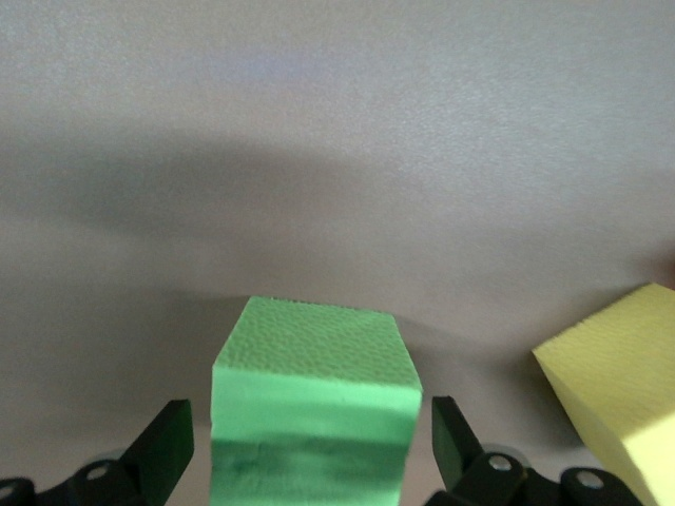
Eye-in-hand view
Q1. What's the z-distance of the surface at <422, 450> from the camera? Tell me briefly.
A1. From where the picture was taken, the surface at <422, 450> is about 191mm away.

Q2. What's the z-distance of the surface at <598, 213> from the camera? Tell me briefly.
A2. From where the picture was taken, the surface at <598, 213> is about 165mm away.

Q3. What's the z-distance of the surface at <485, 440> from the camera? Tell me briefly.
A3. From where the picture was taken, the surface at <485, 440> is about 191mm away.

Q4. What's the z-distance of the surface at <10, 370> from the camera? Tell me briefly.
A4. From where the picture was taken, the surface at <10, 370> is about 175mm away.

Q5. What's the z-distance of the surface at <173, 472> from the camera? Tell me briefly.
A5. From where the picture was taken, the surface at <173, 472> is about 133mm away.

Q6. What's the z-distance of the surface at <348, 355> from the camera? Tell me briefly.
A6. From where the picture was taken, the surface at <348, 355> is about 133mm away.

